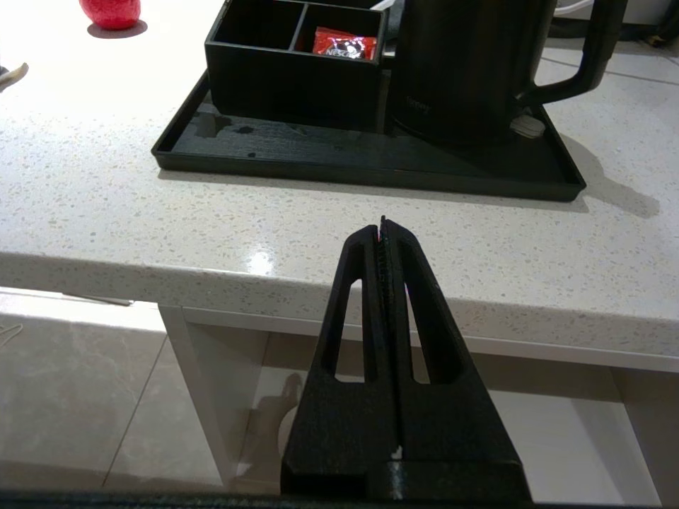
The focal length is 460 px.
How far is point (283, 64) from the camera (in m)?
0.40
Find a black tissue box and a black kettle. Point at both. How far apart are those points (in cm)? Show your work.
Black tissue box: at (276, 82), depth ~ 41.2 cm
Black kettle: at (471, 41), depth ~ 35.7 cm
Gap across the image ~ 16.3 cm
Depth gap = 41.2 - 35.7 = 5.5 cm
Straight-line distance = sqrt(gap across the image**2 + depth gap**2) = sqrt(16.3**2 + 5.5**2) = 17.2 cm
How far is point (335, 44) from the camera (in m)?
0.45
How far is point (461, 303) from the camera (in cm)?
28.4
